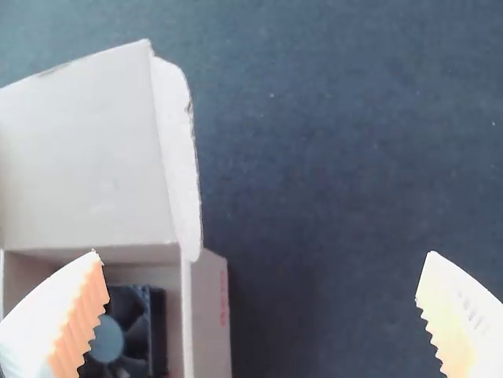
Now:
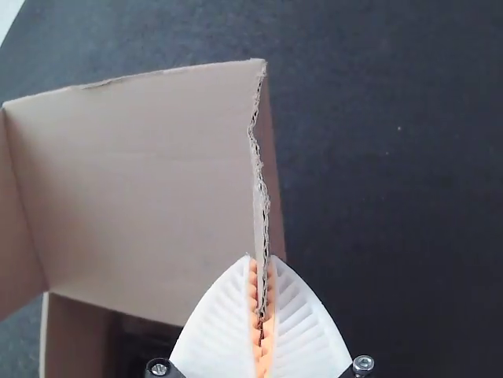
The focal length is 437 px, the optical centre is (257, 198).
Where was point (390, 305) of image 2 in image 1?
[272, 233]
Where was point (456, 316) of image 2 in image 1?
[331, 239]
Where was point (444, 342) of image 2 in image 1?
[324, 260]
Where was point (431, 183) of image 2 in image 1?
[300, 136]
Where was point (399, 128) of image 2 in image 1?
[272, 97]
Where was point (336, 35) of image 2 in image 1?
[223, 32]
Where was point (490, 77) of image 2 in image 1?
[352, 50]
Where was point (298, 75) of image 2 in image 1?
[192, 66]
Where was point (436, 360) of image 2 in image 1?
[319, 277]
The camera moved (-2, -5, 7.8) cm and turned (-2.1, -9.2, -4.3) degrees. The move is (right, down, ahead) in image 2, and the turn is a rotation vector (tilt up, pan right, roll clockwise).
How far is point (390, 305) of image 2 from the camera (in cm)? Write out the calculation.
In image 1: (272, 233)
Lens distortion: too large to triangulate
Estimated depth ~ 25.8 cm
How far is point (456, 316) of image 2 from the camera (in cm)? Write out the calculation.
In image 1: (331, 239)
Lens distortion: too large to triangulate
Estimated depth ~ 24.0 cm
